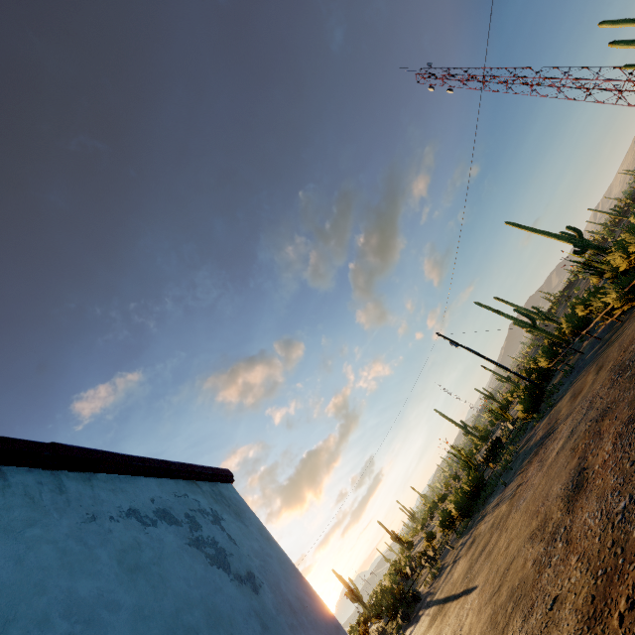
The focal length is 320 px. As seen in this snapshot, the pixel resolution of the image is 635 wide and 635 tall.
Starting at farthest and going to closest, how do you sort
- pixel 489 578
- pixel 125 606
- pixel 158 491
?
pixel 489 578 → pixel 158 491 → pixel 125 606

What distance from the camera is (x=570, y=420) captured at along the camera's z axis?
12422 millimetres

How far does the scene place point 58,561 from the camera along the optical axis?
89.0 inches

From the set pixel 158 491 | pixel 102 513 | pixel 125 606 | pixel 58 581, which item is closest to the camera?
pixel 58 581

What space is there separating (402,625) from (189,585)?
77.1ft

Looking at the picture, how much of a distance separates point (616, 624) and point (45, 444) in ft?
21.5

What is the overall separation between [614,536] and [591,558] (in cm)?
57

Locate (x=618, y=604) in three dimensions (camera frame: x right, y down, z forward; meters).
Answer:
(3.68, 3.51, 3.88)

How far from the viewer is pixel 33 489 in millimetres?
2617

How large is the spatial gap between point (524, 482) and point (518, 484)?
97cm

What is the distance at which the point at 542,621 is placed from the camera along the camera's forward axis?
5289mm

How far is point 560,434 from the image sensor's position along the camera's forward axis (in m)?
12.7

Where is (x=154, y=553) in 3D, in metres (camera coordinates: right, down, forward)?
(-1.51, 2.18, 2.94)

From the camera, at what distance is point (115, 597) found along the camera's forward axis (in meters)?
2.33

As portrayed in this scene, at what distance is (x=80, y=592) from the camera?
2.19m

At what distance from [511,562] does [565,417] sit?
8163 mm

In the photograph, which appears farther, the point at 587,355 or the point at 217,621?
the point at 587,355

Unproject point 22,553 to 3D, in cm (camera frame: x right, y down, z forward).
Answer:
(-199, 159, 214)

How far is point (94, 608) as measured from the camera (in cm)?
216

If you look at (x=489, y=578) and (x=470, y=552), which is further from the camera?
(x=470, y=552)

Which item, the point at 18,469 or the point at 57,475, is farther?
the point at 57,475

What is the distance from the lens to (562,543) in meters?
6.32

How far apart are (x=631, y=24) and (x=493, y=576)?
111 ft
